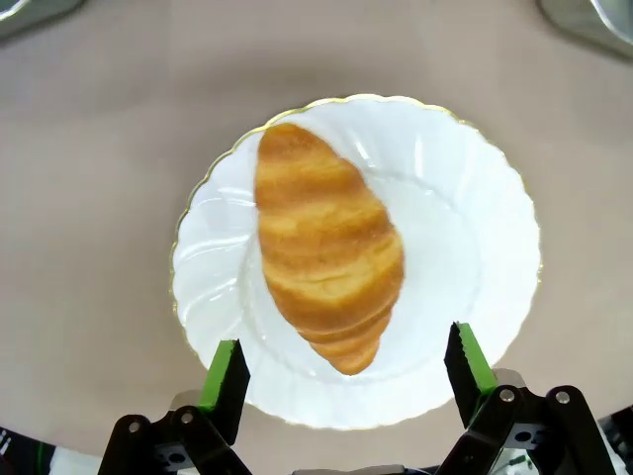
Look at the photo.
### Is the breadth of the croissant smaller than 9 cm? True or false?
true

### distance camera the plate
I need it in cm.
18.7 cm

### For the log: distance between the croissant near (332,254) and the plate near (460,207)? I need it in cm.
8.5 cm

